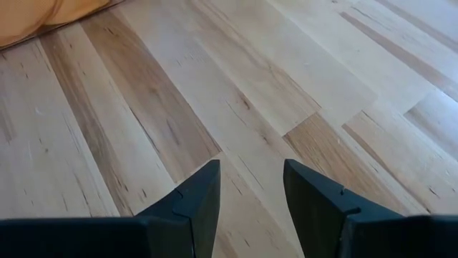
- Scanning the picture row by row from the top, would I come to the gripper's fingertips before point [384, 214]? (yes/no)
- yes
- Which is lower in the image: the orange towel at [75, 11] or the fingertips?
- the fingertips
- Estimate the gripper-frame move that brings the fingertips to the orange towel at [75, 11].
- left 0.180 meters; up 0.087 meters; forward 0.177 meters
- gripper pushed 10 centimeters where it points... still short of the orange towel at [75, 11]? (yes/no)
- yes
